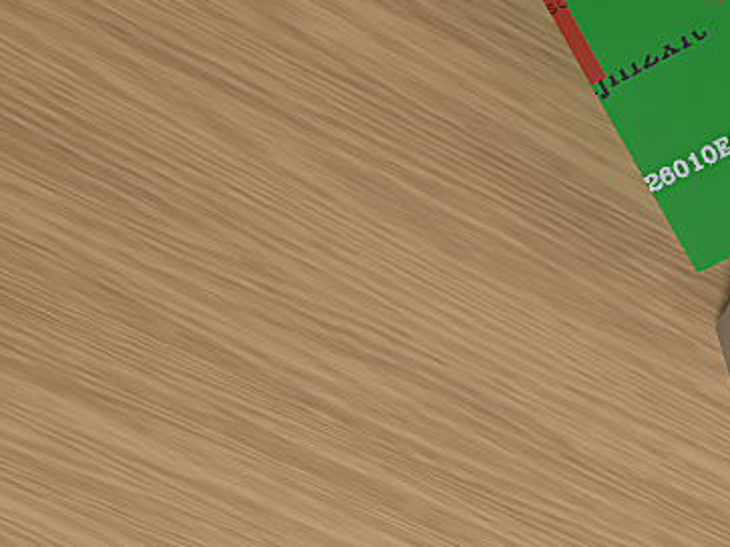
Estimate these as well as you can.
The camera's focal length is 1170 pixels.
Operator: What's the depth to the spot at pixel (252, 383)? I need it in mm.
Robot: ~321 mm
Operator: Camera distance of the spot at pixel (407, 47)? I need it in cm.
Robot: ~27.2 cm
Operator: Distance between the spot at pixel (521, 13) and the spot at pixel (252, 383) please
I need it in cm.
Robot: ~12.4 cm
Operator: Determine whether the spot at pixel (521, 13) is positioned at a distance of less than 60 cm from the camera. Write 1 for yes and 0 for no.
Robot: 1
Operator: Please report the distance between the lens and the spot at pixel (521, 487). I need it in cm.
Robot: ~32.7 cm
